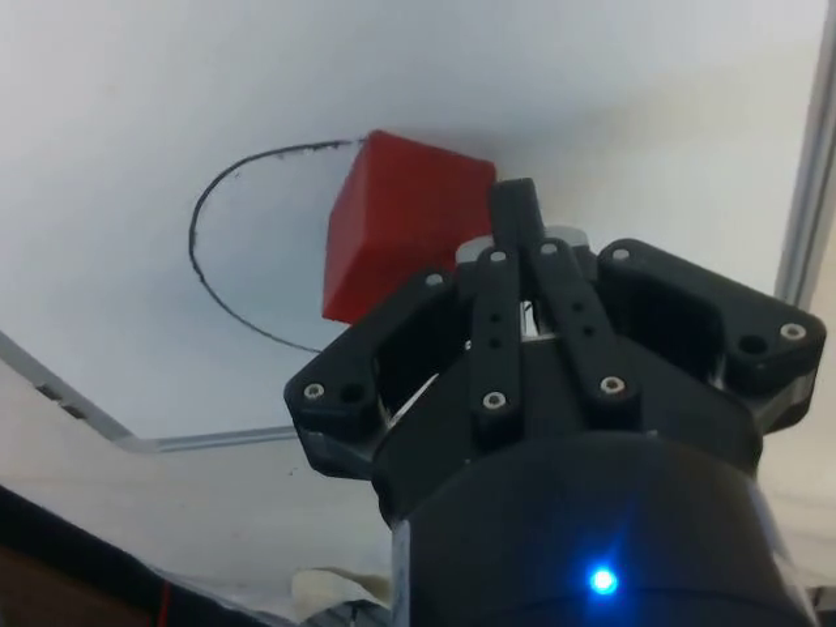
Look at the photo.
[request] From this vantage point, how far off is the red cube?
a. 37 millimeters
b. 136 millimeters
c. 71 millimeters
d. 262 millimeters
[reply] d
